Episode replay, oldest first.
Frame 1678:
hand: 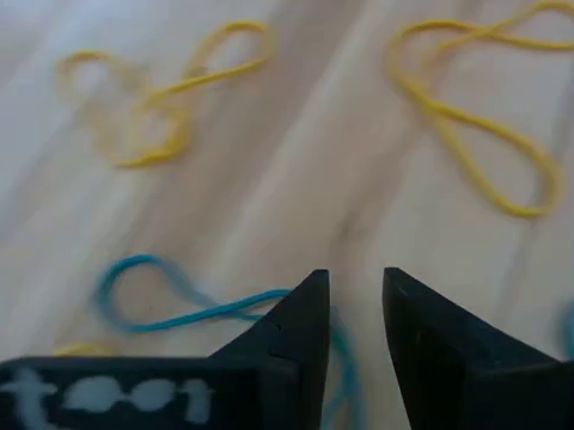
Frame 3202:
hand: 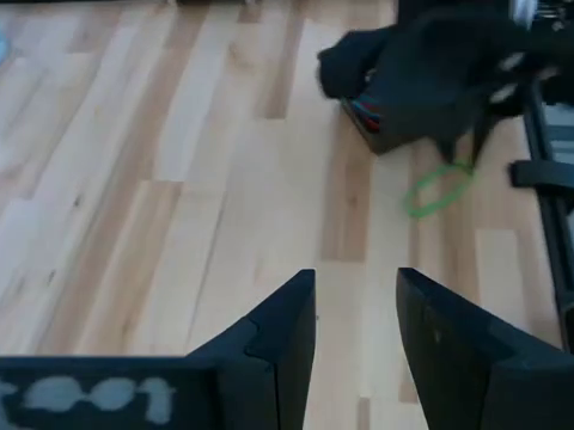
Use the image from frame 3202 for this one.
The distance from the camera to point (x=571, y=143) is 48 inches.
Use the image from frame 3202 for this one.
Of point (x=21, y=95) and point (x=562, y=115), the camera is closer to point (x=21, y=95).
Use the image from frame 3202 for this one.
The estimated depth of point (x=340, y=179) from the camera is 14 inches.
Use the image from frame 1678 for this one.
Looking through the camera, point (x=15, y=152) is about 6 inches away.
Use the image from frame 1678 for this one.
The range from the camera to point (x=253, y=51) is 7 inches.
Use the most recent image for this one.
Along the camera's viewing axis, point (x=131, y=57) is 19 inches out.
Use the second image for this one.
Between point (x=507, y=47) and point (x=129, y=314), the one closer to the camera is point (x=507, y=47).
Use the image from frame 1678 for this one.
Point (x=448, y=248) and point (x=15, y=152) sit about 7 inches from each other.
